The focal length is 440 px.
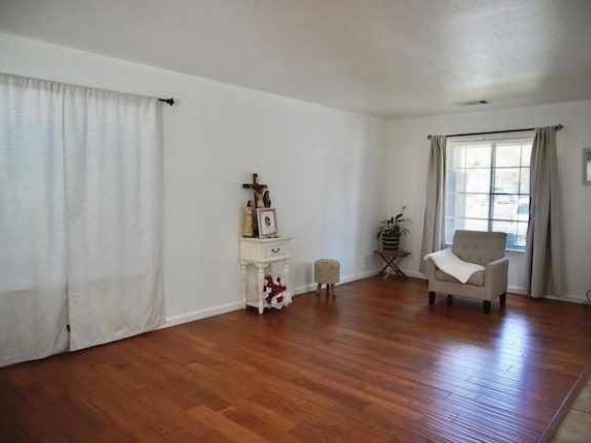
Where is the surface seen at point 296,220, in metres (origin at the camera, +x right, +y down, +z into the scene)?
(0.01, -0.01, 5.52)

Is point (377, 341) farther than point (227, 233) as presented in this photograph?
No

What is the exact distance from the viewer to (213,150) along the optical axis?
4.50 m

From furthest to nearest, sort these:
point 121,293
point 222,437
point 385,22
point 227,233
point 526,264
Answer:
point 526,264, point 227,233, point 121,293, point 385,22, point 222,437

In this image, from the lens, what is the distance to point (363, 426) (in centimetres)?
247

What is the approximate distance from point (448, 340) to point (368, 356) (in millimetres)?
908

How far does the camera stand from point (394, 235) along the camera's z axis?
662cm

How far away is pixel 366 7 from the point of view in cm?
260

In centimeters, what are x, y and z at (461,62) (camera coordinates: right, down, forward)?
(141, -136, 372)

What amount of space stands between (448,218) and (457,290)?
5.70 ft

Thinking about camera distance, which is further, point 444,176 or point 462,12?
point 444,176

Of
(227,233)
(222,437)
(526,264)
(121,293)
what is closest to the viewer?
(222,437)

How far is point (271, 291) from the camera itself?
4746 mm

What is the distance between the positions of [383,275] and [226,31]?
482 cm

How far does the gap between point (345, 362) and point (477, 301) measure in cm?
280

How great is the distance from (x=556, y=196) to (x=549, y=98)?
1210 mm

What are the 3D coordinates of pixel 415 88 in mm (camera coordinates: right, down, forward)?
(1302, -1442, 4724)

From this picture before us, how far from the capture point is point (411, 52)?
11.3 ft

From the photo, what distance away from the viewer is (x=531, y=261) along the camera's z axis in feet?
18.4

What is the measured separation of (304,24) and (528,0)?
132cm

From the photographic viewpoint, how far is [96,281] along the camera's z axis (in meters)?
3.67

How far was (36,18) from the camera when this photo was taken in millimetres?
2844

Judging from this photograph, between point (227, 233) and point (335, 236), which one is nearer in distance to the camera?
point (227, 233)
